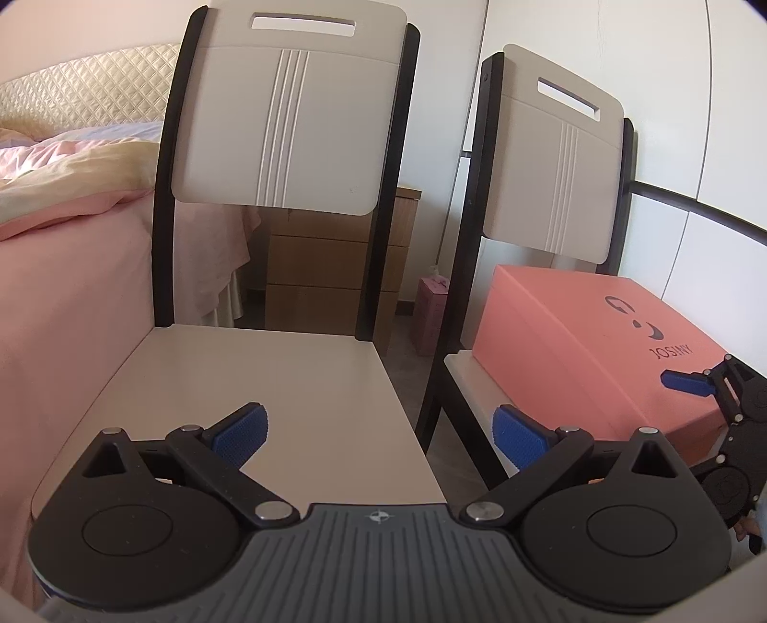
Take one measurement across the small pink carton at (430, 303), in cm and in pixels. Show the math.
True size ≈ 30.5 cm
Edge pixels: (421, 356), (435, 275)
Size in pixels = √((435 − 421)² + (356 − 275)²) = 82 px
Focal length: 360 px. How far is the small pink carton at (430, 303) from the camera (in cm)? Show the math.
Depth = focal length × true size ÷ size in pixels = 360 × 30.5 ÷ 82 = 133.9 cm
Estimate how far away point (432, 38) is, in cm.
105.9
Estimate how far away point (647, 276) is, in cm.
50.5
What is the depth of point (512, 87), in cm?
43.2
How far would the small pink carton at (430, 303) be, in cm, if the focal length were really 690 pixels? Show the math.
Depth = focal length × true size ÷ size in pixels = 690 × 30.5 ÷ 82 = 256.6 cm
